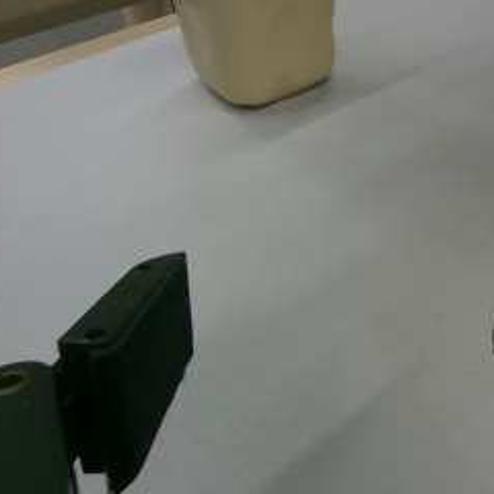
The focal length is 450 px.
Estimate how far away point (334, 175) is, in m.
0.243
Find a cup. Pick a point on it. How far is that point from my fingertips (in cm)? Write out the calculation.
Where the fingertips would meet: at (344, 276), depth ≈ 11.4 cm
Cup: at (260, 48), depth ≈ 26.1 cm
Forward = object depth − fingertip depth = 26.1 − 11.4 = 14.7 cm
Right of the fingertips ≈ -3.7 cm
Down from the fingertips ≈ -12.4 cm
Total distance = √(forward² + right² + down²) = √(14.7² + (-3.7)² + (-12.4)²) = 19.6 cm
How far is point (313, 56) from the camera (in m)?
0.284
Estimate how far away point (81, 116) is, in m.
0.307
